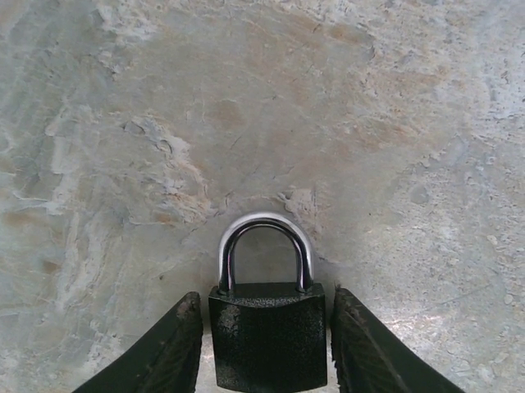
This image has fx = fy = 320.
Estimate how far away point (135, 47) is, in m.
0.086
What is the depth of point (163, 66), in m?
0.087
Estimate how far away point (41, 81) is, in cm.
8.9
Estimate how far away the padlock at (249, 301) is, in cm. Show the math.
True size: about 3.3 cm
Endpoints: (208, 303), (325, 300)
Size in the image = sqrt((325 - 208)^2 + (303 - 300)^2) = 117 px
Depth = focal length * true size / size in the image = 320 * 3.3 / 117 = 9.0 cm
